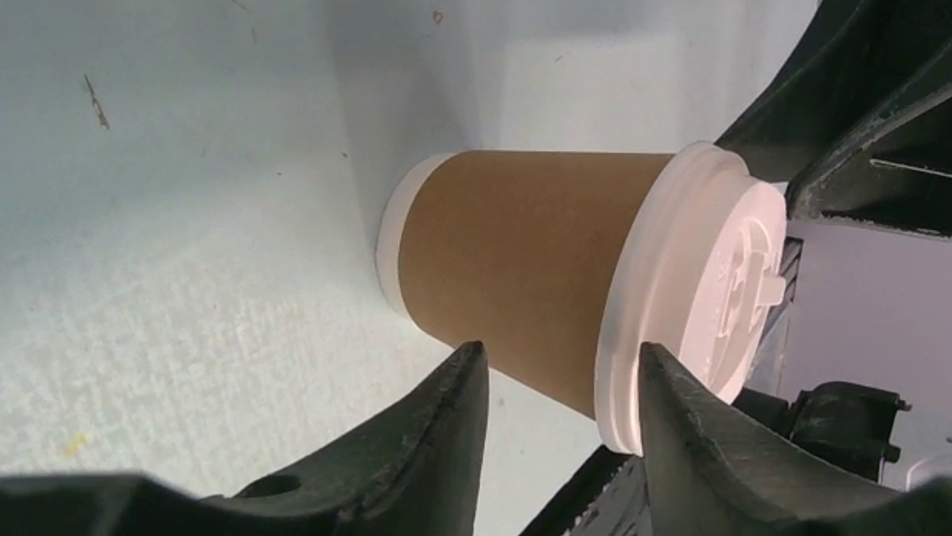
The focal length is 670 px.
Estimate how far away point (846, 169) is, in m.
0.217
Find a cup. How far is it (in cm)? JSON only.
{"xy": [562, 257], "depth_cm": 16.5}
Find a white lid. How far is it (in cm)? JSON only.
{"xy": [698, 284], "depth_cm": 15.5}
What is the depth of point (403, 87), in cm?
20.5
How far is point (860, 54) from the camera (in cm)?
25.9
